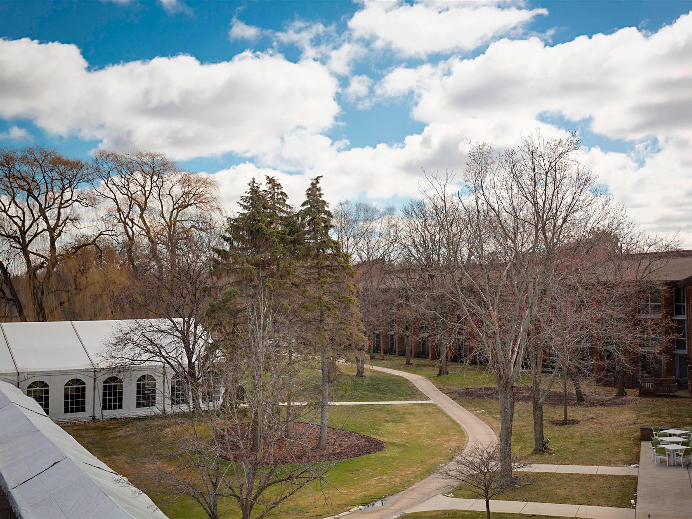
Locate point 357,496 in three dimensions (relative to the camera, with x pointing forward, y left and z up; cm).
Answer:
(1720, -38, -751)

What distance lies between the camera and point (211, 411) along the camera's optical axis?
40.3 ft

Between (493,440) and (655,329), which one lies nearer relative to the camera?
(493,440)

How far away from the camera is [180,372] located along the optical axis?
21564 mm

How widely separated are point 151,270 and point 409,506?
72.5 ft

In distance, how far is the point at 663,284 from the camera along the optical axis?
3558 cm

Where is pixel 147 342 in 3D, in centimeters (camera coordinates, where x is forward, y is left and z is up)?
(2310, 839, -350)

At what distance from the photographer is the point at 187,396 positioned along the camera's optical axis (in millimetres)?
13459

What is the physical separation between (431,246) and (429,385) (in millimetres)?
11194

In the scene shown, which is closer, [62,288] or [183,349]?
[183,349]

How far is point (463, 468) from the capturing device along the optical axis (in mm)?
16451

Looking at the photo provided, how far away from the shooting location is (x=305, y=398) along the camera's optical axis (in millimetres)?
21126

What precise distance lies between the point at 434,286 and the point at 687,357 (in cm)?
1692

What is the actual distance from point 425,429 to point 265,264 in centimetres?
1170

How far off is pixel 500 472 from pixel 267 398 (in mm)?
7271

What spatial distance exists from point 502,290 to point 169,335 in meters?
14.7

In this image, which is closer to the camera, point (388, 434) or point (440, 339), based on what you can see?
point (388, 434)

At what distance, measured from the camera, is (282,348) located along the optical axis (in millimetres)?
15889

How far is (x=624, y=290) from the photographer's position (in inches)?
1165

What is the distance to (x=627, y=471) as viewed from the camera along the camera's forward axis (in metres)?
17.7

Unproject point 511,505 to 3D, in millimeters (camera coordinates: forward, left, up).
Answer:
(15087, -4618, -6885)

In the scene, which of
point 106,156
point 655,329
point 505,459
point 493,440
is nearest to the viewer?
point 505,459

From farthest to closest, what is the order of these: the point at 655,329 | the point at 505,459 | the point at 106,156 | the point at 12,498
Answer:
the point at 106,156 → the point at 655,329 → the point at 505,459 → the point at 12,498
